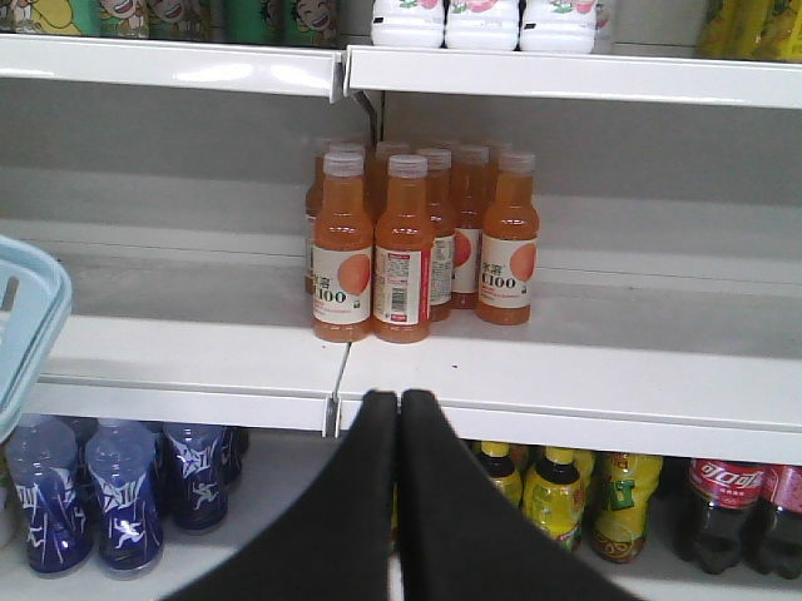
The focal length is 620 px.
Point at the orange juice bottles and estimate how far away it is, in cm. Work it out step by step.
Location: (409, 246)
Edge pixels: (402, 342), (406, 154)
Size in the image = √((406 - 402)² + (342 - 154)²) = 188 px
Actual size ≈ 19.8 cm
Distance = focal length × actual size / size in the image = 620 × 19.8 / 188 = 65.3 cm
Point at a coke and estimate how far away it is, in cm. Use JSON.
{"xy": [724, 500], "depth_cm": 72.7}
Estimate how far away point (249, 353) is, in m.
0.638
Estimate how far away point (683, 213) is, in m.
0.832
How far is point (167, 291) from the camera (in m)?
0.781
